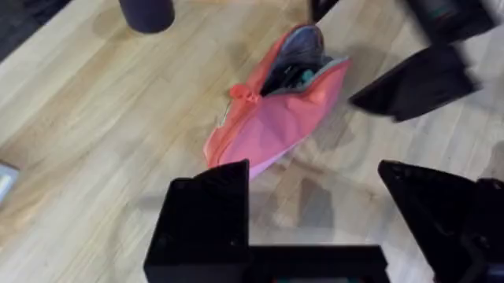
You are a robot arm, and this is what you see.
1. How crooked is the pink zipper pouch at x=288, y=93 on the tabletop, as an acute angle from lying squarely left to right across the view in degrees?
49
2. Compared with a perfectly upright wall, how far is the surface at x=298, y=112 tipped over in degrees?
41
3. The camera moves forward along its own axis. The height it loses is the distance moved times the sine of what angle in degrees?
71
